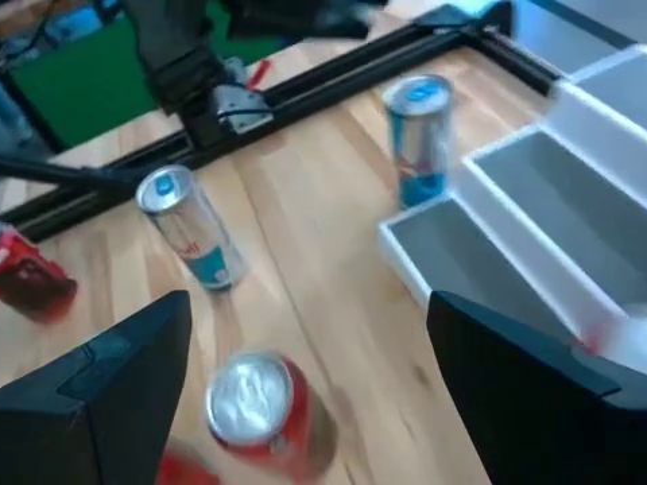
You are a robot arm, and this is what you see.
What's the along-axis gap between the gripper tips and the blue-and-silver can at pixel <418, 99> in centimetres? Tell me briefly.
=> 26.8 centimeters.
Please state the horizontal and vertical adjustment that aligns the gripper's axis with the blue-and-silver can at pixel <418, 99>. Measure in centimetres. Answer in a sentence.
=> Shift 9.8 centimeters to the right and 3.8 centimeters up.
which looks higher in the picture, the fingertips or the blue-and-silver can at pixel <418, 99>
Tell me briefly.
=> In the picture, the blue-and-silver can at pixel <418, 99> appears higher than the fingertips.
